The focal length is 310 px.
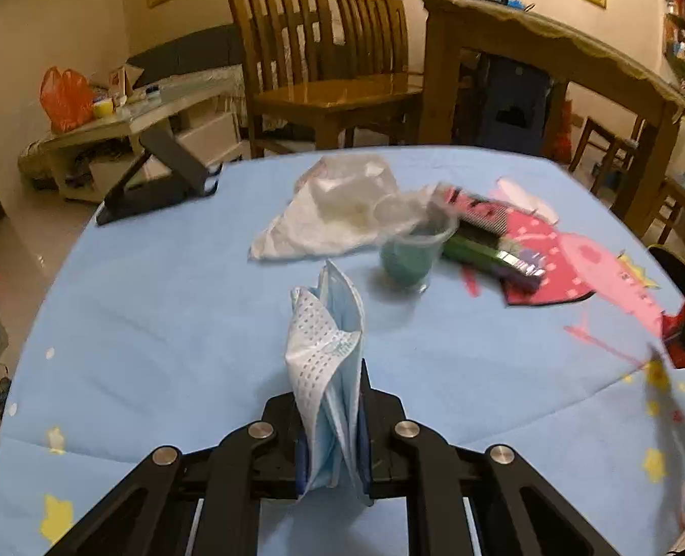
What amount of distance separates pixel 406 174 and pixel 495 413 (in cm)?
23.7

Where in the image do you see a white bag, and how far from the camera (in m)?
(328,213), 0.223 m

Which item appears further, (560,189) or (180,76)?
(180,76)

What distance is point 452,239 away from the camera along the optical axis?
0.198 meters

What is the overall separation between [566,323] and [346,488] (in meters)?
0.166

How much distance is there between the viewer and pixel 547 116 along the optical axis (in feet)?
4.876

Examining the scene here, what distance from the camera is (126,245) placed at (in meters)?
0.229

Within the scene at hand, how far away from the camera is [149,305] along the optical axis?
7.02 inches

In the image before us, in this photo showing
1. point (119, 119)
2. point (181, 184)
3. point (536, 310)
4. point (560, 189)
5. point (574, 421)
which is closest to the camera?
point (574, 421)

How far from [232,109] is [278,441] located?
1.584m

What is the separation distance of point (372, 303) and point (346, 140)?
1.300m

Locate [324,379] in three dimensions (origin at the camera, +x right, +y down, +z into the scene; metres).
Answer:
(-0.005, 0.028, 0.083)

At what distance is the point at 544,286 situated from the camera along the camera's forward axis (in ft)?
0.612

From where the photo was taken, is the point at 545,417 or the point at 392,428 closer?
the point at 392,428

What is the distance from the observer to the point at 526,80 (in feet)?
3.323

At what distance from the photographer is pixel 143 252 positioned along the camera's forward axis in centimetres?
22.0

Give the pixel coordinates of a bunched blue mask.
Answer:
[328, 350]

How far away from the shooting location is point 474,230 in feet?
0.628

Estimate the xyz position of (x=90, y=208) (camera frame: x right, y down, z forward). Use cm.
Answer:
(-133.4, -39.6, 122.6)

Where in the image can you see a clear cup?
(415, 259)
